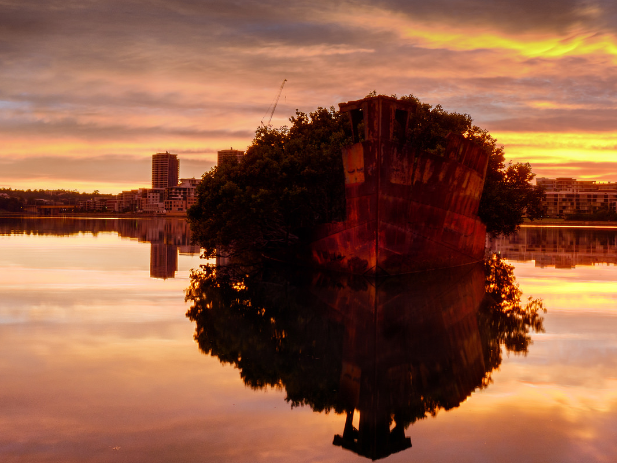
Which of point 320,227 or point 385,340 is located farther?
point 320,227

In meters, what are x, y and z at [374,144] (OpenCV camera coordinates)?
(2.10, -2.71, 22.30)

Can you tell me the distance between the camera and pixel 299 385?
931 centimetres

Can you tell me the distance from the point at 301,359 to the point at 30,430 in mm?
4559

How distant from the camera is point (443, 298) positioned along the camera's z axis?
1873cm

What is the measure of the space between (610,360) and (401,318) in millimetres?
5096

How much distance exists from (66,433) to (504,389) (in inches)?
200

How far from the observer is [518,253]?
42.4 meters

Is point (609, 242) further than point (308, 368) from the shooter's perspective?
Yes

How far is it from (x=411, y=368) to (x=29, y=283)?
608 inches

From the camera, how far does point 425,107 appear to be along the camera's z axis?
3977 cm

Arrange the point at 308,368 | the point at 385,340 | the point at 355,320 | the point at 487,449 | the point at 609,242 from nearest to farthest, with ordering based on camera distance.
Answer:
1. the point at 487,449
2. the point at 308,368
3. the point at 385,340
4. the point at 355,320
5. the point at 609,242

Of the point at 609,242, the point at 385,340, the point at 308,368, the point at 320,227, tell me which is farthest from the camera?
the point at 609,242

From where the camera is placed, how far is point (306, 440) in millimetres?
6972

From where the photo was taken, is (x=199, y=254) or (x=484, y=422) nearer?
(x=484, y=422)

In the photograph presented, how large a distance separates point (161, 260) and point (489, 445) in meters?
29.8

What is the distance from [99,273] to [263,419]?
20.0 m

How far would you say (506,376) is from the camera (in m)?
9.65

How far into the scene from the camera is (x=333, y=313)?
1600 centimetres

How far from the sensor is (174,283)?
23.3m

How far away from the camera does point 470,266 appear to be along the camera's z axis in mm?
30780

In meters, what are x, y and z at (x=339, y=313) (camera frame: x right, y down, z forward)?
(0.70, 1.82, 15.88)

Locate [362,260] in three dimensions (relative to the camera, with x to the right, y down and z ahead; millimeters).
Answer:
(1863, 985, 24184)
